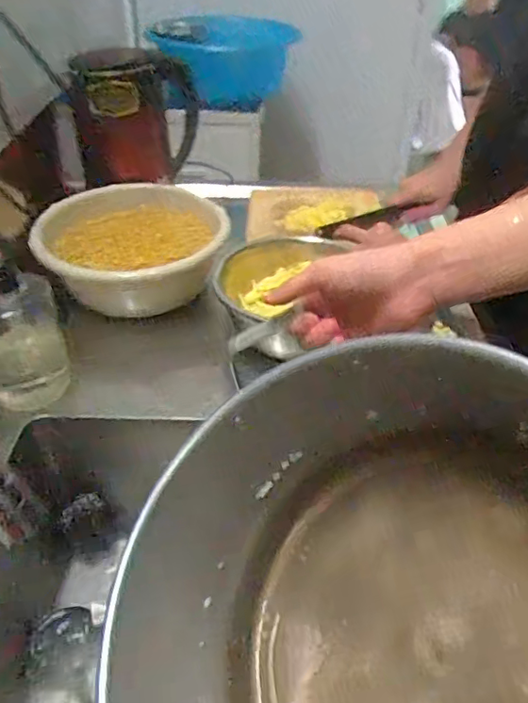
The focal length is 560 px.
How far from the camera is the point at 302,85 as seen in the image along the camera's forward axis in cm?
157.0

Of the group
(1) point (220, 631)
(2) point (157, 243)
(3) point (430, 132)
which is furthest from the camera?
(3) point (430, 132)

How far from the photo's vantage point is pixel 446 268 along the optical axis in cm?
40.9

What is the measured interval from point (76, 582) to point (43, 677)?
0.11 meters

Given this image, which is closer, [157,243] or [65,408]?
[65,408]

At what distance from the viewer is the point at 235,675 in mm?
504

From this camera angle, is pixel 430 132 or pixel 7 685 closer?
pixel 7 685

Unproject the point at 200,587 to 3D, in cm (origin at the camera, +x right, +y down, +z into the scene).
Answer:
(-6.1, 22.5, 53.1)

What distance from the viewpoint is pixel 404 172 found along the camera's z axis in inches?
87.50

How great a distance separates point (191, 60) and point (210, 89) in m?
0.09

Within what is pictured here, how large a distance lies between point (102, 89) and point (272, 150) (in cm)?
95.5

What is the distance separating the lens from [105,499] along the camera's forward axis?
0.74 m

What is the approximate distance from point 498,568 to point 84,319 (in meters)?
0.57

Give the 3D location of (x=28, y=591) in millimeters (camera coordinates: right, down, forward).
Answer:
(-295, 300, 699)

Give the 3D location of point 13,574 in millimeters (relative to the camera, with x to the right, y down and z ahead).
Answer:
(-312, 278, 695)

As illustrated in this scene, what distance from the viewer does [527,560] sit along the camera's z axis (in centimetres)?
45.4

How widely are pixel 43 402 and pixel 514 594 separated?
0.52 metres

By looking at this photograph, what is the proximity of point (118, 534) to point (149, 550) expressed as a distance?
239 mm

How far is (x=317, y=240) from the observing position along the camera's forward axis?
80.8 centimetres

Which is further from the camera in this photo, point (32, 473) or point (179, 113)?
point (179, 113)

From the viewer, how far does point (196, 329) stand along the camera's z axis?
0.76 meters

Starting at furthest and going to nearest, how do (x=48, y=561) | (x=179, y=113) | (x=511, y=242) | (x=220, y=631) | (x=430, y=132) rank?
(x=430, y=132) > (x=179, y=113) > (x=48, y=561) > (x=220, y=631) > (x=511, y=242)

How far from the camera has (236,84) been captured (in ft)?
4.16
